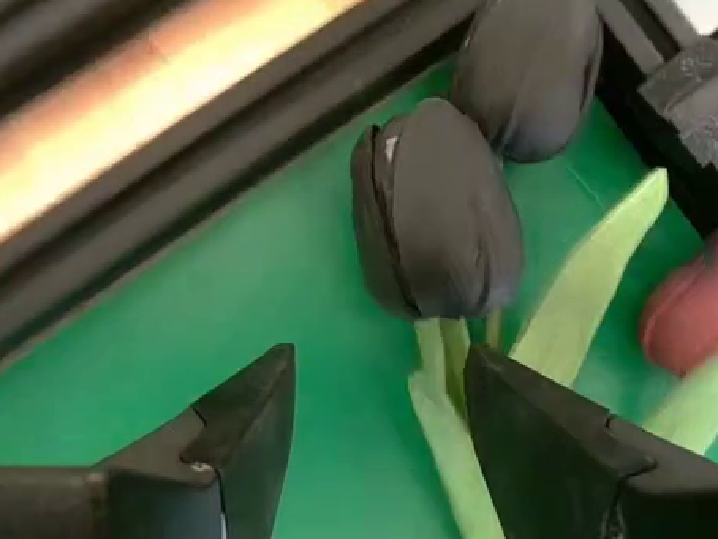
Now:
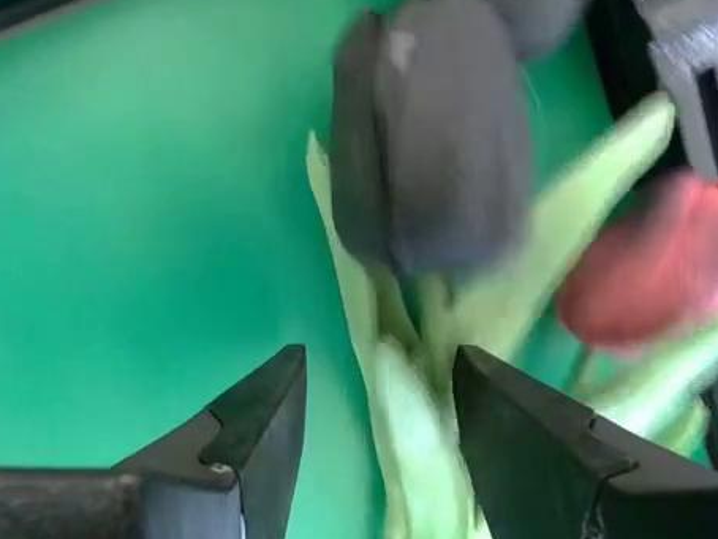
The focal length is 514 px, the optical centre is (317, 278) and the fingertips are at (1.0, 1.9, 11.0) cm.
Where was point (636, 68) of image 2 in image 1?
[678, 156]
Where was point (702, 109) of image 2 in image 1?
out of view
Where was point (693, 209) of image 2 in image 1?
out of view
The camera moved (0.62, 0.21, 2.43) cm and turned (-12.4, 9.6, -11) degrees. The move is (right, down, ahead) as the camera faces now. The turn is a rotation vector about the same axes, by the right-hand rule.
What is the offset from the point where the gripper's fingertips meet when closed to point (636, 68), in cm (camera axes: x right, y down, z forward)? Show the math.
Match in image 1: (678, 156)
Lens distortion: too large to triangulate
Depth by eye ≈ 11.7 cm
Right of the camera = (x - centre x) · depth / focal length = (636 - 317) · 11.7 / 514 = 7.3 cm
Down from the camera = (y - centre y) · depth / focal length = (68 - 278) · 11.7 / 514 = -4.8 cm
From the fingertips = (right, down, depth) - fingertips = (7.3, -4.8, 11.7) - (1.0, 1.9, 11.0) = (6.3, -6.7, 0.7) cm
Between the fingers? no
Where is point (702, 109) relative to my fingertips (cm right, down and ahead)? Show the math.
Match in image 1: out of view, so can't triangulate
Depth by eye ≈ 11.1 cm
Right of the camera = (x - centre x) · depth / focal length = (702 - 317) · 11.1 / 514 = 8.3 cm
Down from the camera = (y - centre y) · depth / focal length = (109 - 278) · 11.1 / 514 = -3.6 cm
From the fingertips = (right, down, depth) - fingertips = (8.3, -3.6, 11.1) - (1.0, 1.9, 11.0) = (7.3, -5.5, 0.1) cm
Between the fingers? no
